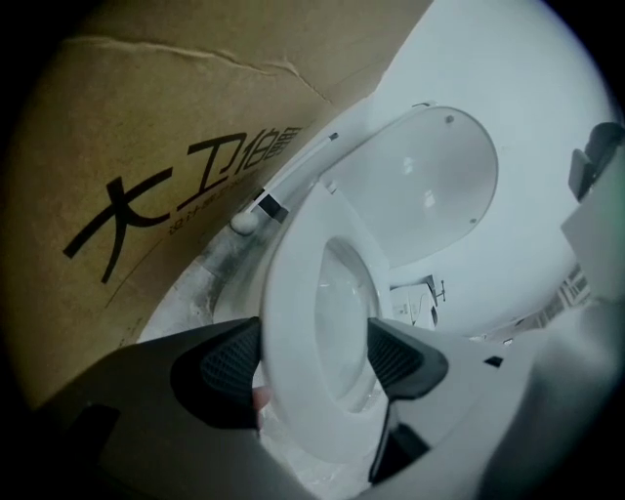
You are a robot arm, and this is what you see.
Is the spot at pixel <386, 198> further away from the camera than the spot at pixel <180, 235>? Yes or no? Yes.
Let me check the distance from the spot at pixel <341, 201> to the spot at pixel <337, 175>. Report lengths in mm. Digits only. 58
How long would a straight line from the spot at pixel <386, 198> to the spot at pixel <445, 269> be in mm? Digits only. 792
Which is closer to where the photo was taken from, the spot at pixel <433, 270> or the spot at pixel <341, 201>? spot at pixel <341, 201>
